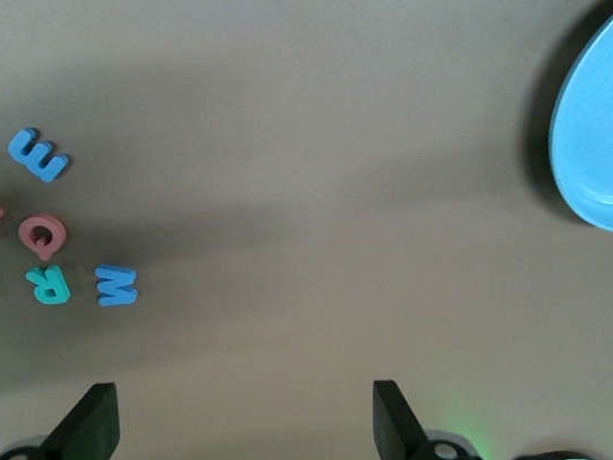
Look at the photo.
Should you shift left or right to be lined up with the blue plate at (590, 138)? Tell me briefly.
With the gripper as reference, the blue plate at (590, 138) sits to the right.
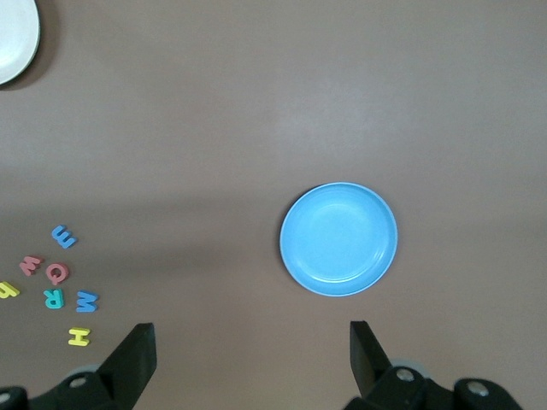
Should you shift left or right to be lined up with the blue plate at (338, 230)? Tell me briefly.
With the gripper as reference, the blue plate at (338, 230) sits to the right.
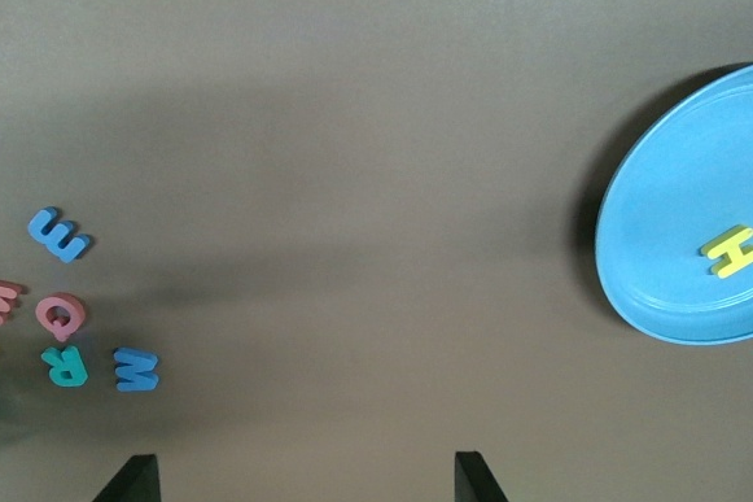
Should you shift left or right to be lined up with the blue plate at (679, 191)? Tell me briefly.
With the gripper as reference, the blue plate at (679, 191) sits to the right.
